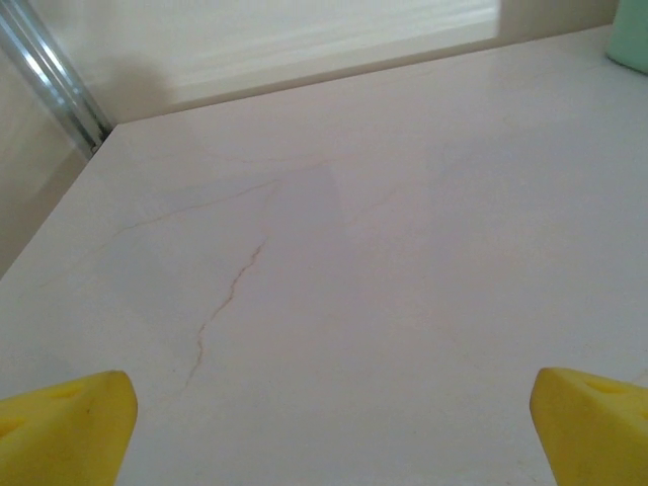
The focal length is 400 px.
Relative to the gripper's current aim, how far over and up or down is the green bottle?
=> Approximately 0.219 meters right and 0.078 meters up.
What is the forward (approach-axis) distance from the jaw tips to the green bottle?
=> Around 0.255 meters forward.
